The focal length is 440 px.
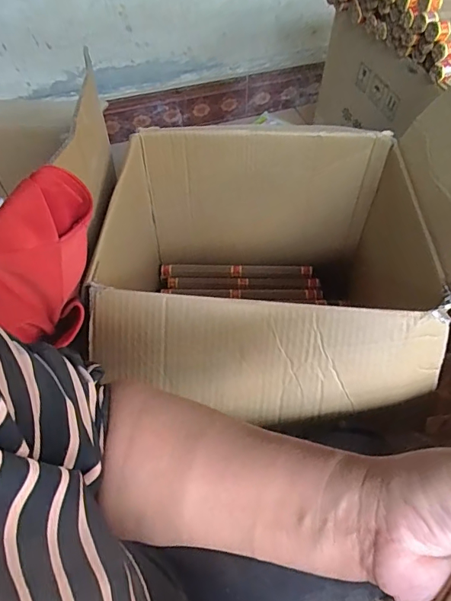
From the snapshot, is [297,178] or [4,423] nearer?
[4,423]

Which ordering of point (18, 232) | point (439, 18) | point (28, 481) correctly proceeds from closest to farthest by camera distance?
point (28, 481) → point (18, 232) → point (439, 18)

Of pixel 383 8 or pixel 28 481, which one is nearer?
pixel 28 481

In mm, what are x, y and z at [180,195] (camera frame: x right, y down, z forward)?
(-79, -188, 770)

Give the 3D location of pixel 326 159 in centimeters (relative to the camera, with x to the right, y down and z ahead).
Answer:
(16.8, -23.5, 71.0)

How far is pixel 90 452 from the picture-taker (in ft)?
0.79

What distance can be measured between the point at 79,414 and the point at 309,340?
0.998 feet

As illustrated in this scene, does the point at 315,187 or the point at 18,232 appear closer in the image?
the point at 18,232

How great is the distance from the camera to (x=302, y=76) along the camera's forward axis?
1.32 meters

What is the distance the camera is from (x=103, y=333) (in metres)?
0.52

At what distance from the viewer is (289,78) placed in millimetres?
1314

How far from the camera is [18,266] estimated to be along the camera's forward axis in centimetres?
42.6

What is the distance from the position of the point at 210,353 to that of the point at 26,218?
0.793 feet

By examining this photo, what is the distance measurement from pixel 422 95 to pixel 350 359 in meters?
0.59

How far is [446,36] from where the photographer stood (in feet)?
2.29

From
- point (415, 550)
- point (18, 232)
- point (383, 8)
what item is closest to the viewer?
point (415, 550)

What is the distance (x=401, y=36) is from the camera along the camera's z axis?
0.77 meters

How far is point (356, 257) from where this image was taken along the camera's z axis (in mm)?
835

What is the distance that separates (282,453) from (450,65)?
0.77 metres

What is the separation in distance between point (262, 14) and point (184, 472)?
1.26 meters

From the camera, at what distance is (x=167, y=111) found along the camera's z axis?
1.28m

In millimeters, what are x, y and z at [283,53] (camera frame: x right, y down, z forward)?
(172, -740, 1259)

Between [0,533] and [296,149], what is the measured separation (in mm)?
653
